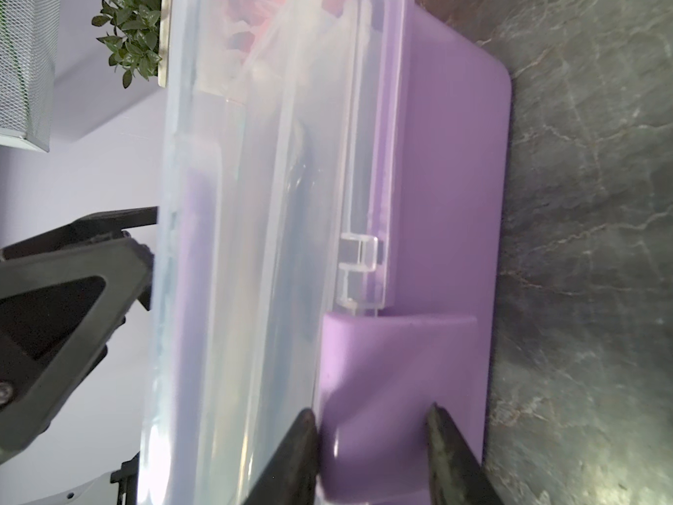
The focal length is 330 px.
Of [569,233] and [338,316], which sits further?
[569,233]

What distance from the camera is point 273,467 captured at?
7.6cm

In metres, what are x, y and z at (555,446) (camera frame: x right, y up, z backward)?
(0.081, -0.067, -0.116)

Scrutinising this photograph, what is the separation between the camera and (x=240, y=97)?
0.094 meters

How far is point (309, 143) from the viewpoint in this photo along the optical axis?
0.095 meters

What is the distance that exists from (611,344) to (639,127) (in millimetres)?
66

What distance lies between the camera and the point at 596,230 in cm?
10.6

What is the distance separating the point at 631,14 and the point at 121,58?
580mm

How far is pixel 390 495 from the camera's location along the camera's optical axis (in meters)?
0.086

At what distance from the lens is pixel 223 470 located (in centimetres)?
10.2

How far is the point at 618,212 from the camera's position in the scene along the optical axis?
100 millimetres

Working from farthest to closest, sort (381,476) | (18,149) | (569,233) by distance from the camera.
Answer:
(18,149), (569,233), (381,476)

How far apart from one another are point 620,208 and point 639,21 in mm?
57

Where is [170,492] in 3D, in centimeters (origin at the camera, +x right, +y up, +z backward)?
(-4.8, -6.5, -10.4)

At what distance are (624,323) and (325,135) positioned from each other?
0.358 ft

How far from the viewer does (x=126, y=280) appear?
5.43 inches

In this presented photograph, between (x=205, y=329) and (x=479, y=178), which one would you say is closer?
(x=205, y=329)

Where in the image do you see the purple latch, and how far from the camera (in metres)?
(396, 363), 0.088 metres
